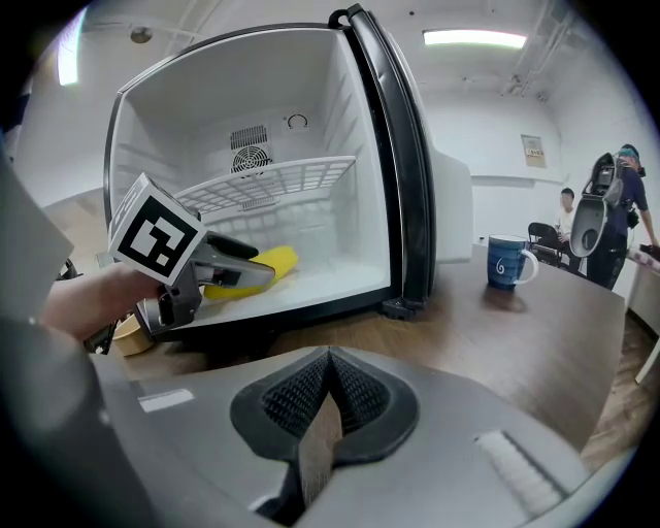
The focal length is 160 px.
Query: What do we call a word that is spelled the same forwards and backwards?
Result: A word spelled the same in both directions is called a palindrome.
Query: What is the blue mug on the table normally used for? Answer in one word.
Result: Drinking
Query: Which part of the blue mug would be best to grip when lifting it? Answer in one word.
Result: Handle
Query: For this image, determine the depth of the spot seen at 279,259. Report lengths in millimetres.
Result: 246 millimeters from the camera.
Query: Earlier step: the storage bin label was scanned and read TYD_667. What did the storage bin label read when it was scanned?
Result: It read TYD_667.
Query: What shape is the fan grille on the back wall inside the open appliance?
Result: The fan grille is round.
